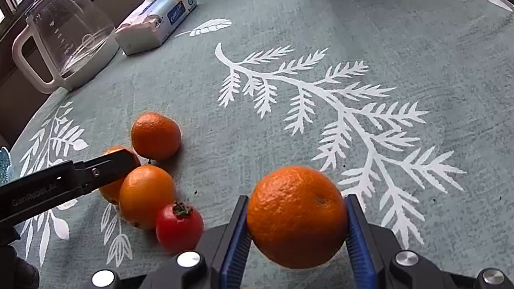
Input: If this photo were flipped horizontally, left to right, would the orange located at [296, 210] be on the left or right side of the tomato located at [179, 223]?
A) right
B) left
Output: B) left
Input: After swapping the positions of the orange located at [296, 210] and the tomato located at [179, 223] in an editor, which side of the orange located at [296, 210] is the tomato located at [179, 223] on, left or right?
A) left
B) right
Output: B) right
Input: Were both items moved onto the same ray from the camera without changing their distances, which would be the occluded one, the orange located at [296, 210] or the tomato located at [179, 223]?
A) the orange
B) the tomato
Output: B) the tomato
